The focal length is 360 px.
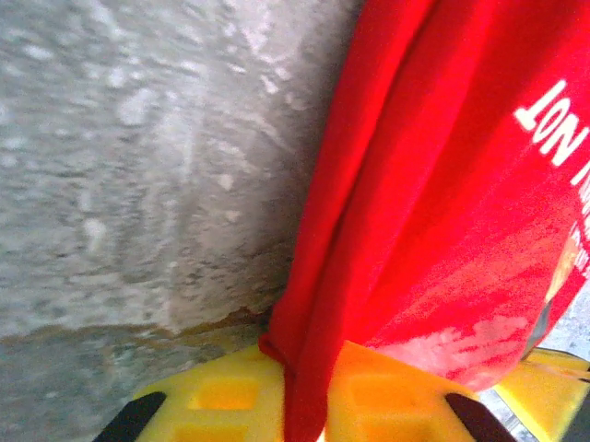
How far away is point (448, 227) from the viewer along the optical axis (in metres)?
0.097

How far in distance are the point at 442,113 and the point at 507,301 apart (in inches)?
4.44

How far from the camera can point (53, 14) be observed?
3.8 centimetres

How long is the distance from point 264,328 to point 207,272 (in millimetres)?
25

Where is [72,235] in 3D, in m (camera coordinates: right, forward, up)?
(-0.031, 0.050, -0.002)

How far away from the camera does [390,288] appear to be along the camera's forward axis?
0.314ft

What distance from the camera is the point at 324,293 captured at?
0.070 metres

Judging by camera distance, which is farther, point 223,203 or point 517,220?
point 517,220

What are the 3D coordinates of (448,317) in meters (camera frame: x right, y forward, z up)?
(0.051, 0.124, -0.033)

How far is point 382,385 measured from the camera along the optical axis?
7.0 centimetres

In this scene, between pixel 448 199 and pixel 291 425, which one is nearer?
pixel 291 425

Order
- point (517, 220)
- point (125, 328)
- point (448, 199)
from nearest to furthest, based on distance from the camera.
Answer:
point (125, 328), point (448, 199), point (517, 220)

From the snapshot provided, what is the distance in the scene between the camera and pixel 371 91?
0.062 metres

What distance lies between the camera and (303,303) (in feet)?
0.235

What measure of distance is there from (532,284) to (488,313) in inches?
1.16

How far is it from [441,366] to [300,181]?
0.108 meters

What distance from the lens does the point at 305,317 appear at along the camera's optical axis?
0.073m

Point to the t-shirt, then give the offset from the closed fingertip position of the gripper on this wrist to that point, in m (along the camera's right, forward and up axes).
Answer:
[442, 184], offset (0.035, -0.001, 0.044)
